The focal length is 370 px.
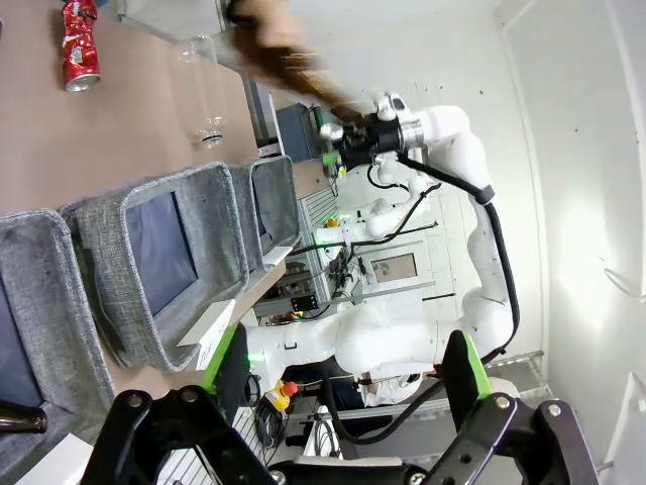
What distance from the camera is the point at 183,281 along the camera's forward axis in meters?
0.585

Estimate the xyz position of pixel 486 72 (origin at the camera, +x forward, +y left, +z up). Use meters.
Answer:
(2.541, -1.330, 1.429)

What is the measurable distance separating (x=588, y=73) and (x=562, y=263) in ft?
4.731

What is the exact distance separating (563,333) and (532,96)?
187.9cm

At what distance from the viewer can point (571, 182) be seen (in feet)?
6.722

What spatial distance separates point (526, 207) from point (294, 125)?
2035 mm

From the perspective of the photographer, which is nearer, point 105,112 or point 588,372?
point 105,112

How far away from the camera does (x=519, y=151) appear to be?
102.81 inches

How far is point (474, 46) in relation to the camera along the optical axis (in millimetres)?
2509

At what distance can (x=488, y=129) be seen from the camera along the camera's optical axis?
2653mm

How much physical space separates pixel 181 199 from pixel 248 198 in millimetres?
133

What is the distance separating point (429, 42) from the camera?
8.514ft

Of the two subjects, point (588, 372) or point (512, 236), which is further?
point (512, 236)

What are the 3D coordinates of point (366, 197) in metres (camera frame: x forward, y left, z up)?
(2.864, -0.350, 0.398)

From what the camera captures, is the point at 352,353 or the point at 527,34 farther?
the point at 527,34

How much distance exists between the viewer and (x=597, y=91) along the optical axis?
150.7 centimetres

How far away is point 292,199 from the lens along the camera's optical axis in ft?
3.115

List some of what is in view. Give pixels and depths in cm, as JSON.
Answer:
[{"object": "red can", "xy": [80, 45], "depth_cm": 34.3}]
